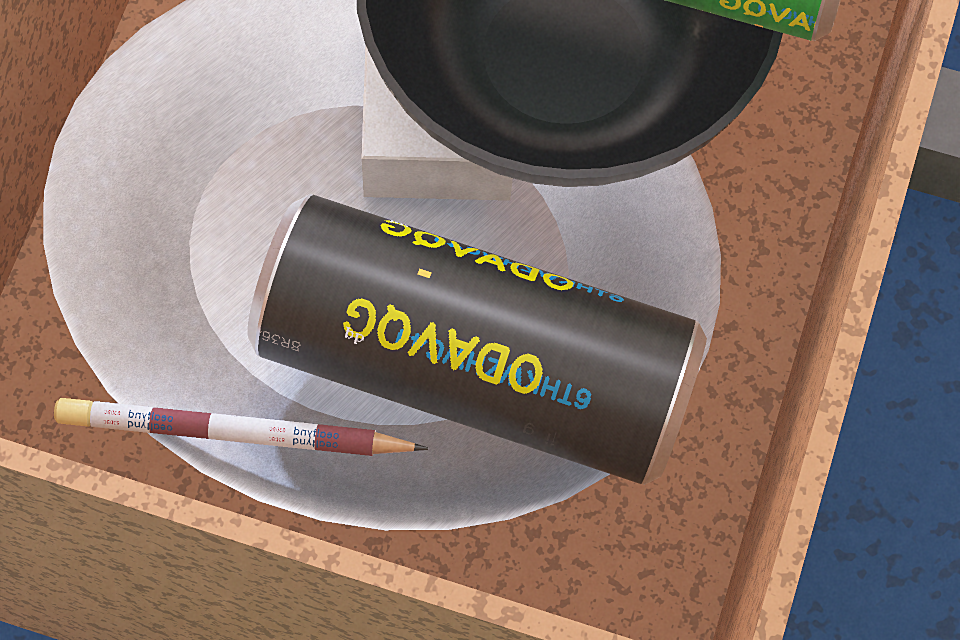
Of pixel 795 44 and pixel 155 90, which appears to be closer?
pixel 155 90

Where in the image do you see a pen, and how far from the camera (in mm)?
(228, 428), 673 mm

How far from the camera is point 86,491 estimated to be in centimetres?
57.3

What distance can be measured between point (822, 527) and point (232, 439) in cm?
23.8

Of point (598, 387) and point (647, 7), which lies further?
point (647, 7)

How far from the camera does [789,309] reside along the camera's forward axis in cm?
82.9

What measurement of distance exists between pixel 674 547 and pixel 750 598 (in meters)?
0.17

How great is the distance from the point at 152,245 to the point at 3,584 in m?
0.12

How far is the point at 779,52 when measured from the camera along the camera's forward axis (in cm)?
86.9

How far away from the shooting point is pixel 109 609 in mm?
703

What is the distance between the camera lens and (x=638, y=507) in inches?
31.51

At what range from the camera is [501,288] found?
2.197ft

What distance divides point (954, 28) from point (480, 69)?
0.24 m

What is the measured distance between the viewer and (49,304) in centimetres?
82.5

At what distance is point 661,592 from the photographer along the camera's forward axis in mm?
789

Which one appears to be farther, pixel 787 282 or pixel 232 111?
pixel 787 282

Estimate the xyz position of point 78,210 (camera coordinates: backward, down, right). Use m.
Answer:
(-0.723, -0.035, -0.130)

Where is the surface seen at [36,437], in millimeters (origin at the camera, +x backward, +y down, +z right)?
(-806, 42, -160)
